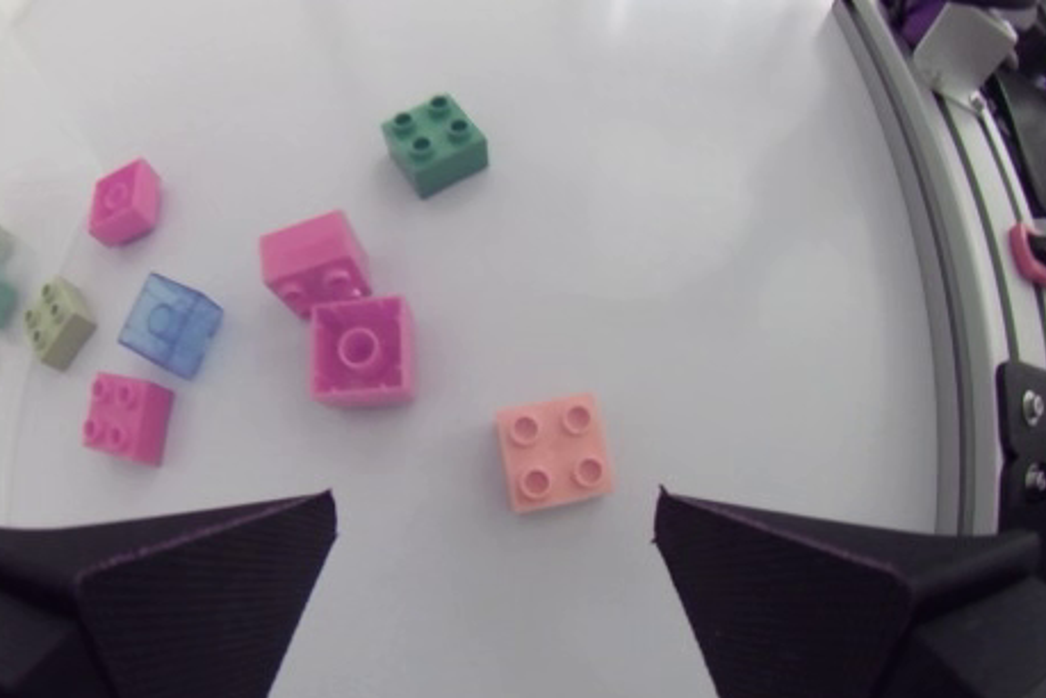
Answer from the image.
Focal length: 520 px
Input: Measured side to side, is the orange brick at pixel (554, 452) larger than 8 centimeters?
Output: no
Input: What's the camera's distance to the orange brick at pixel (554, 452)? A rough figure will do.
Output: 6 inches
